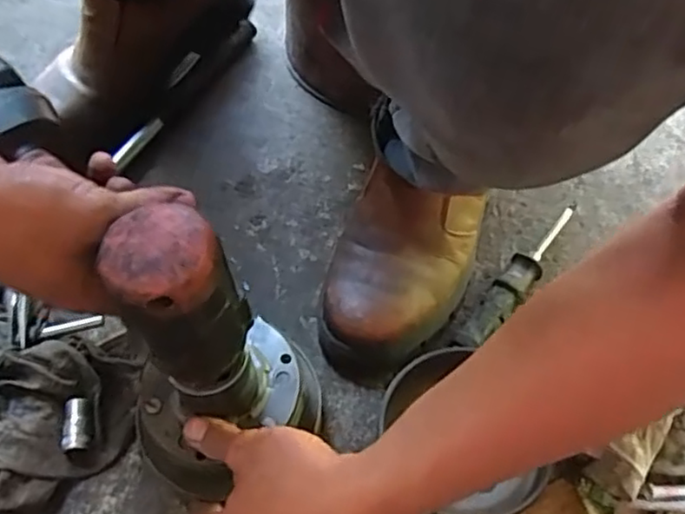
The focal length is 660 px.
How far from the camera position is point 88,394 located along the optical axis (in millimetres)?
519

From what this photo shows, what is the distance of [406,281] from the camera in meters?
0.518

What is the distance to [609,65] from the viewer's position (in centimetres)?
16.0

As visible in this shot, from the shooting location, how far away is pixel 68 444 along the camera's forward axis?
0.494 m

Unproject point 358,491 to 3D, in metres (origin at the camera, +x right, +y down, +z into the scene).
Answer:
(0.008, 0.121, 0.339)

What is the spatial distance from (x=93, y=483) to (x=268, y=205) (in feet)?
0.924

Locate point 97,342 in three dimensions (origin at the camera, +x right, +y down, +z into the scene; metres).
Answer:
(-0.204, 0.071, 0.548)

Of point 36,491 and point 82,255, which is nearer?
point 82,255

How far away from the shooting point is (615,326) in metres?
0.300

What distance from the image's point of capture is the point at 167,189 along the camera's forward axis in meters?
0.375

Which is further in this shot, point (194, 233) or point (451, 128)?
point (194, 233)

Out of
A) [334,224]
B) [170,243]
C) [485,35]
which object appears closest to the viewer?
[485,35]

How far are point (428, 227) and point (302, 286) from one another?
5.03 inches

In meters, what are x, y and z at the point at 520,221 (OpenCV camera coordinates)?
(0.166, -0.033, 0.611)

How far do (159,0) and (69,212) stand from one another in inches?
14.37

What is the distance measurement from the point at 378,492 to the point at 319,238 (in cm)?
30.7

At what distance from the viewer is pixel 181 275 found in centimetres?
30.6

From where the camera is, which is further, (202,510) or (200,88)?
(200,88)

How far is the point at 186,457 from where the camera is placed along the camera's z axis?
431mm

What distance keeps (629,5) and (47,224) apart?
0.898 ft

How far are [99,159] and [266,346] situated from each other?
0.169m

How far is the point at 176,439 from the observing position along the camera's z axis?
1.430 ft

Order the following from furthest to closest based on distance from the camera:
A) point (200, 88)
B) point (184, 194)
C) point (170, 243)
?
point (200, 88), point (184, 194), point (170, 243)
